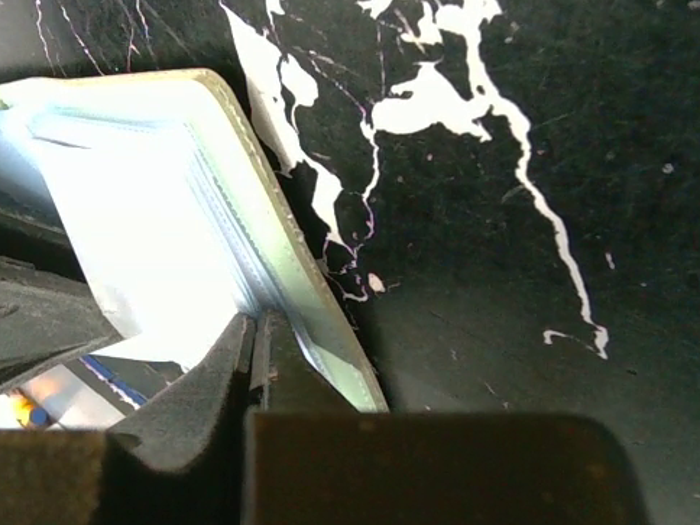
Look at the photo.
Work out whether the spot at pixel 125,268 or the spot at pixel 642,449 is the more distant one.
spot at pixel 125,268
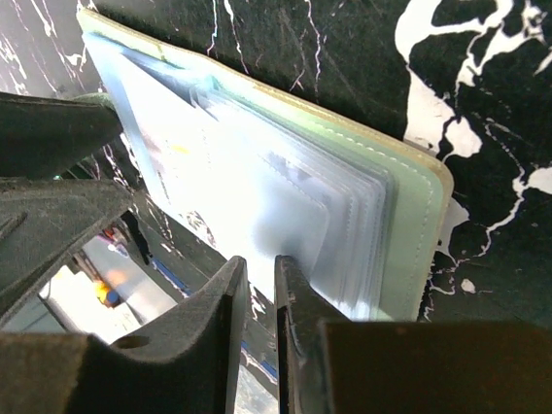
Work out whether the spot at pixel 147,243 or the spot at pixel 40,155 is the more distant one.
spot at pixel 147,243
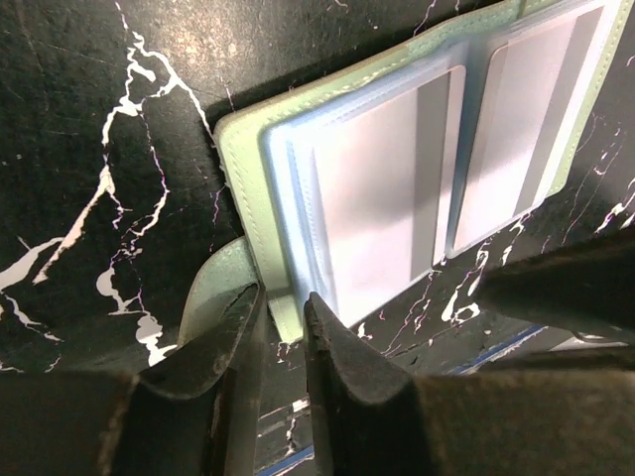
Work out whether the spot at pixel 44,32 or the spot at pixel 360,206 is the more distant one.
spot at pixel 360,206
